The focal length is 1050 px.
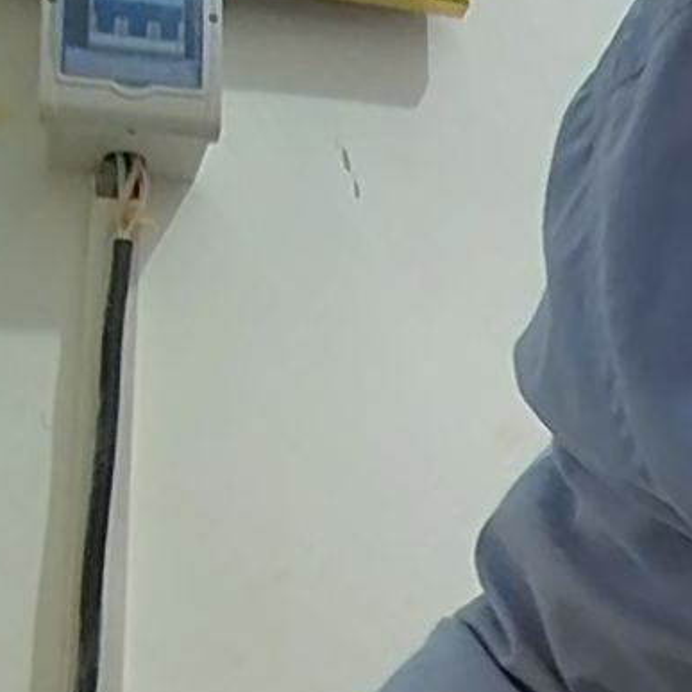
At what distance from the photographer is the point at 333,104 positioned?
0.713 metres

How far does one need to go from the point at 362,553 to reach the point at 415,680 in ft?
0.949

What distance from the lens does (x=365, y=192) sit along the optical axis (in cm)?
69.7

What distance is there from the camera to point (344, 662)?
62.5 centimetres

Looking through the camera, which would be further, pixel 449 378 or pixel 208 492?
pixel 449 378

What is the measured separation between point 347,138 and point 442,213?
0.264 feet

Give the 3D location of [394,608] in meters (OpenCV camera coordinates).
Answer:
(0.030, 0.162, 0.648)

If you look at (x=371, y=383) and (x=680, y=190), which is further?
(x=371, y=383)

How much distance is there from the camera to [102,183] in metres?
0.616

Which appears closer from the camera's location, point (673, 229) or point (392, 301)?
point (673, 229)

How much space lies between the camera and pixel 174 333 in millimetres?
617

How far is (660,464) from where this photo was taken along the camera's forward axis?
25.1cm

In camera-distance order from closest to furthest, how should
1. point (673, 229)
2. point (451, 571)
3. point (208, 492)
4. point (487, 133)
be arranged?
point (673, 229), point (208, 492), point (451, 571), point (487, 133)

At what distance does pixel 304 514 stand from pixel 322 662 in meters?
0.088

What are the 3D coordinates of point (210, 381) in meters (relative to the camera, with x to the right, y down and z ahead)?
(-0.080, 0.021, 0.618)

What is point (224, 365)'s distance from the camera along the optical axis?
0.626 m

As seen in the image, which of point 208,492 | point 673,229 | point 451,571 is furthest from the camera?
point 451,571

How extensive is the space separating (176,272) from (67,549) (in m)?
0.179

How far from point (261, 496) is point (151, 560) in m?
0.082

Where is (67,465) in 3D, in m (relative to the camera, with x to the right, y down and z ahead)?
(-0.156, 0.067, 0.578)

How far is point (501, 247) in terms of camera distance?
2.385 ft

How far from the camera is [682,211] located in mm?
252

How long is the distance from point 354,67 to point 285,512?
311 mm
